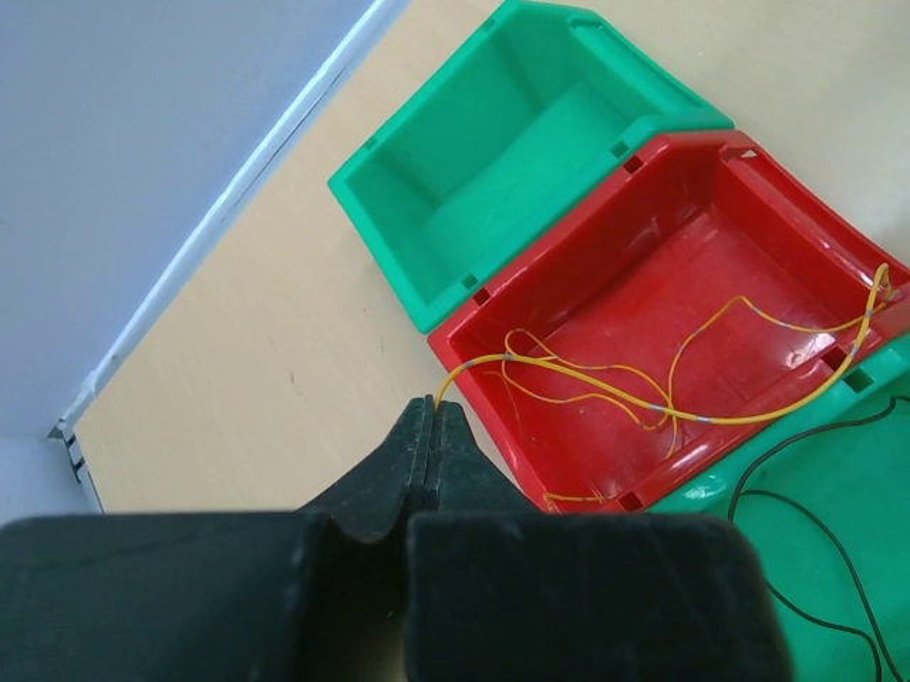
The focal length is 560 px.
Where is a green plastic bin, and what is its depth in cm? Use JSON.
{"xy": [548, 98], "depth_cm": 34.4}
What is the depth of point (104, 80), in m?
0.380
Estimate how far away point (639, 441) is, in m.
0.288
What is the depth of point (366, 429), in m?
0.371
